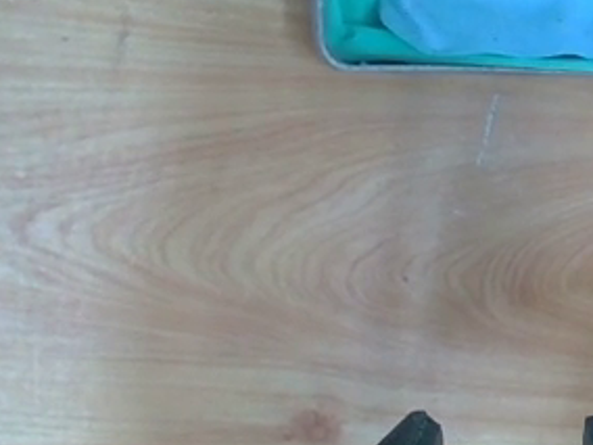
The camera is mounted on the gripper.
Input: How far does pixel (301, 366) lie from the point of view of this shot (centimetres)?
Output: 27.4
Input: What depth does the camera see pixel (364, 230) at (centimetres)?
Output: 27.1
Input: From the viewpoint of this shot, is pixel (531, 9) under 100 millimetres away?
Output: Nope.
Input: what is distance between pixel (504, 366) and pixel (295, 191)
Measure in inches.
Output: 3.4
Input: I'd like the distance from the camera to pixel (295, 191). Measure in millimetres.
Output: 266
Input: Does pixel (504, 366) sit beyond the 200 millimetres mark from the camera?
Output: Yep.
